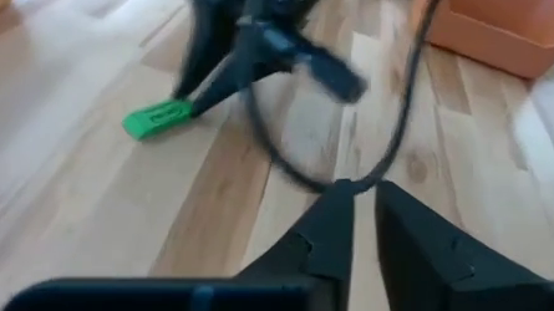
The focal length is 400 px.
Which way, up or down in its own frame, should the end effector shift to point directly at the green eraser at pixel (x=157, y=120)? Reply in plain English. In the gripper frame, pointing straight at the green eraser at pixel (x=157, y=120) requires the gripper to move down.
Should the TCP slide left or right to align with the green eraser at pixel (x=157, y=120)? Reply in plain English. Relative to my fingers, the green eraser at pixel (x=157, y=120) is on my left.
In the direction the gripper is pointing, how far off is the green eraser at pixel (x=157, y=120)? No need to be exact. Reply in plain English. Moving straight along its axis, the tool tip reaches the level of the green eraser at pixel (x=157, y=120) after 156 mm.
